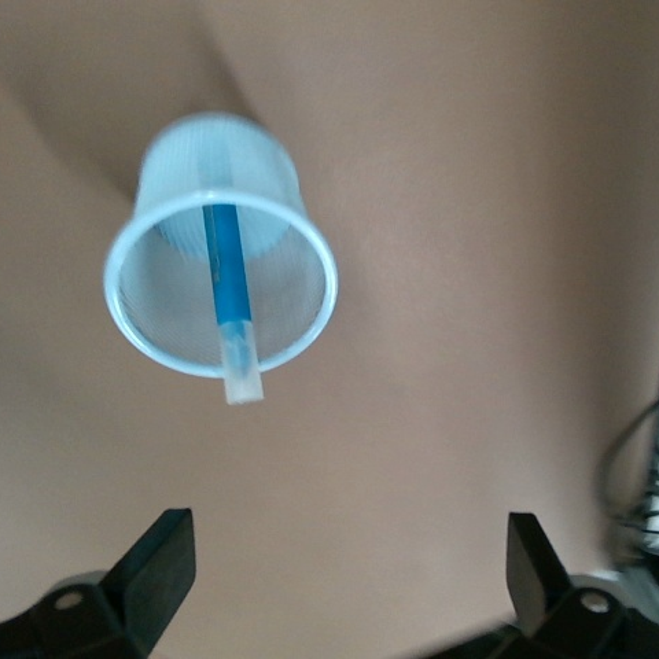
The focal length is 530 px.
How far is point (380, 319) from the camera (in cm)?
37.0
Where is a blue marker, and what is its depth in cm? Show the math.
Location: (227, 268)
Opposite edges: (214, 306), (249, 301)
Apparent size = √((249 − 214)² + (306 − 301)²) = 35 px
Real size ≈ 1.6 cm
Depth = focal length × real size / apparent size = 530 × 1.6 / 35 = 24.2 cm
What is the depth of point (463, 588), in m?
0.68
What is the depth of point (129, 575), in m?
0.12
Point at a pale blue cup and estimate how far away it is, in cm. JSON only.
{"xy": [157, 335], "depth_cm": 23.4}
